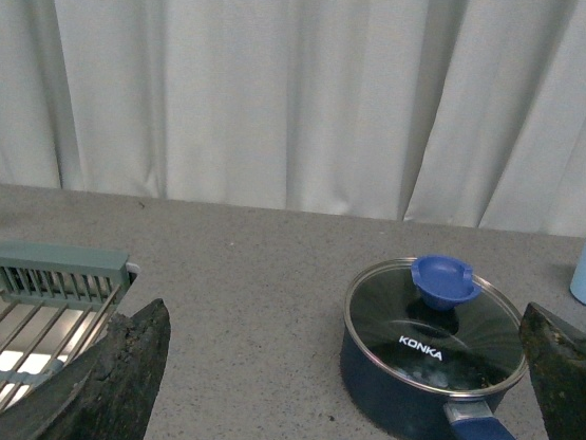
point <102, 106> vs point <156, 336> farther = point <102, 106>
point <362, 238> to point <72, 191> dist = 50 cm
sensor-to-point <362, 238> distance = 65 cm
distance from camera to point <241, 178> = 69 cm
depth at point <452, 206> = 68 cm
lens-to-point <475, 228> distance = 70 cm
range to point <72, 191> = 73 cm
